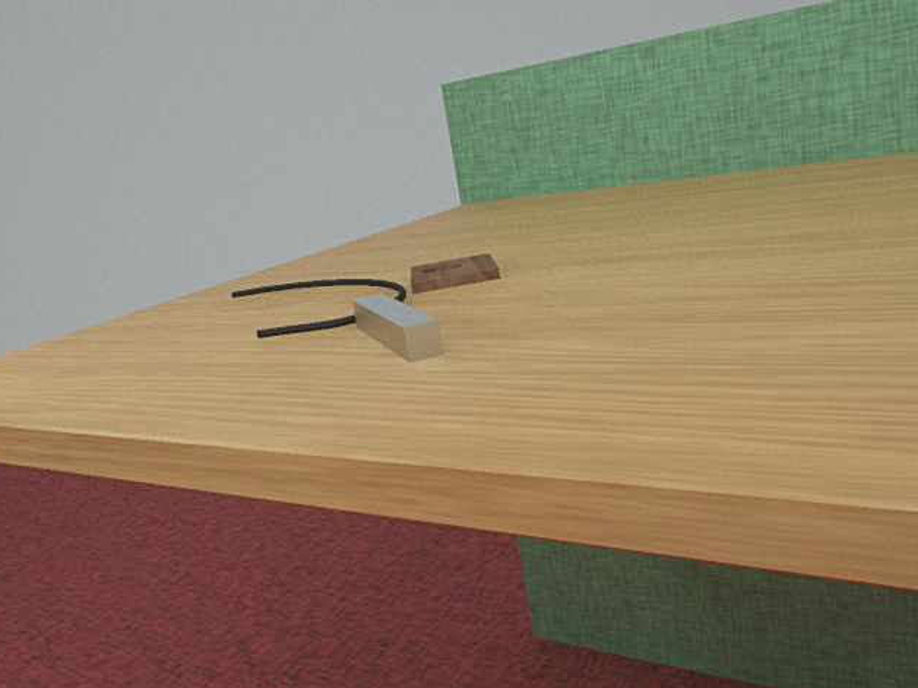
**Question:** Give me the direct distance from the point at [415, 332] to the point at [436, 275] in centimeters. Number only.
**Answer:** 24.4

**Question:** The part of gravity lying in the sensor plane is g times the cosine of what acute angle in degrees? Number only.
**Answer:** 14

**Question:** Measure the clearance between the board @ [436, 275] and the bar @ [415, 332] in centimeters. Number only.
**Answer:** 9.7

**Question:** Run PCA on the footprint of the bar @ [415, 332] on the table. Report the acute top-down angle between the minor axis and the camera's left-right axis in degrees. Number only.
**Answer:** 18

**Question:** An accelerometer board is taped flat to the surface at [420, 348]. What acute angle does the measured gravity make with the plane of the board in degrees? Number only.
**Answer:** 0

